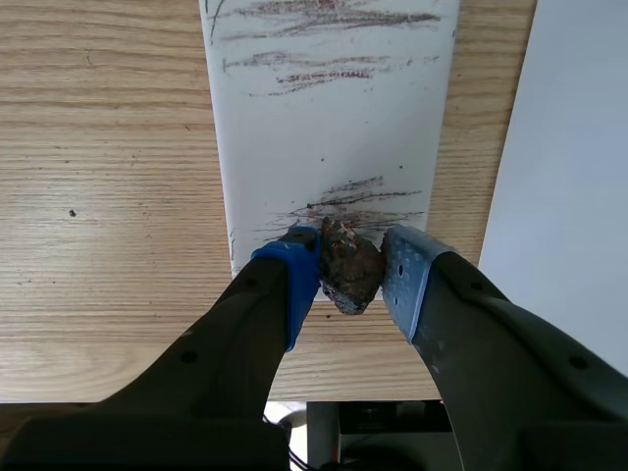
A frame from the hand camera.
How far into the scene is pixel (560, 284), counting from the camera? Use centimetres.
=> It's about 14.1 centimetres away.
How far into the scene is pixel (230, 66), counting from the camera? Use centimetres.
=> It's about 9.2 centimetres away.
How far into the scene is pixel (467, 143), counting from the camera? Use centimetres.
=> It's about 11.5 centimetres away.
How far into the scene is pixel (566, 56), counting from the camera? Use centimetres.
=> It's about 10.3 centimetres away.
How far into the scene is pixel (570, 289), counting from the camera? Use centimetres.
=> It's about 14.3 centimetres away.
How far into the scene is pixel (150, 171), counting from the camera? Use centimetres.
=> It's about 11.8 centimetres away.
